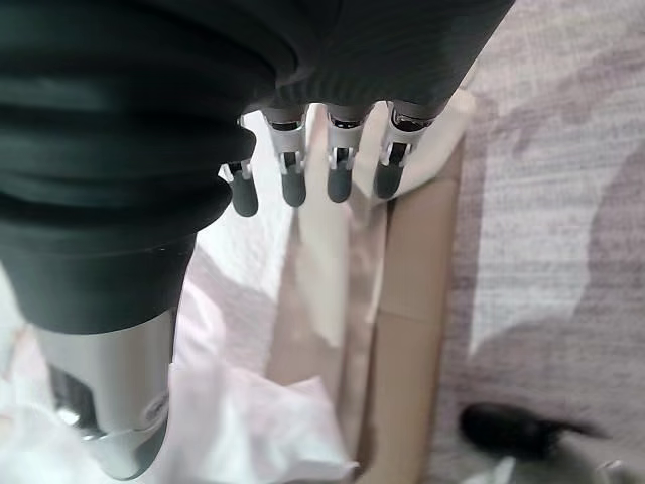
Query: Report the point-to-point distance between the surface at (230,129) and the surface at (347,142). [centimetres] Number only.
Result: 10.4
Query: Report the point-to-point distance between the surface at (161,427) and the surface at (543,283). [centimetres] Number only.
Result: 57.3
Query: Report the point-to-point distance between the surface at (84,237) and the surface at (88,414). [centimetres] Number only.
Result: 4.1
